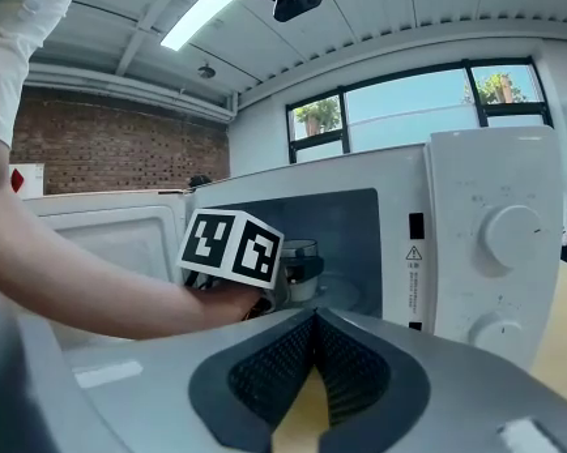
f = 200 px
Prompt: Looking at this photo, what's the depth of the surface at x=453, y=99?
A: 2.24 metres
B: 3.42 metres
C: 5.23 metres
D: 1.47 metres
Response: D

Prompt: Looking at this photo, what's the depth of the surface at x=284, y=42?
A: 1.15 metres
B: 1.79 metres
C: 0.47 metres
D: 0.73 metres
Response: B

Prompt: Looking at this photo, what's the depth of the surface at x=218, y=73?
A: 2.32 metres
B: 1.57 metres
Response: A

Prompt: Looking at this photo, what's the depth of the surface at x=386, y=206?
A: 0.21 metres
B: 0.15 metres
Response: B

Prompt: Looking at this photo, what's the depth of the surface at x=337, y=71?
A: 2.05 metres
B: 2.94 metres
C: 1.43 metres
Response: A

